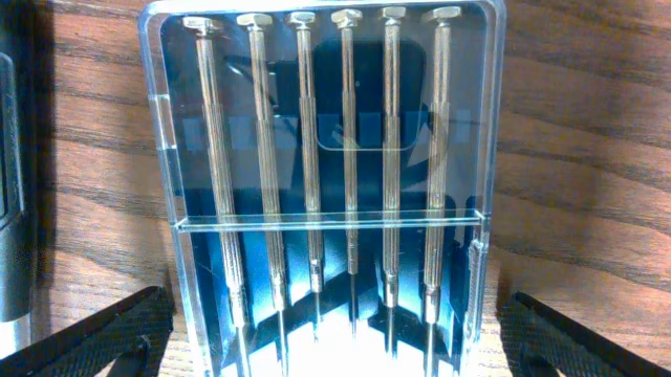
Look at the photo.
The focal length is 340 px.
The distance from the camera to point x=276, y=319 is 9.0 centimeters.
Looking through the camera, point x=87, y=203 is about 9.2 centimeters away.
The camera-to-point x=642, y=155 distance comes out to 8.6 centimeters.
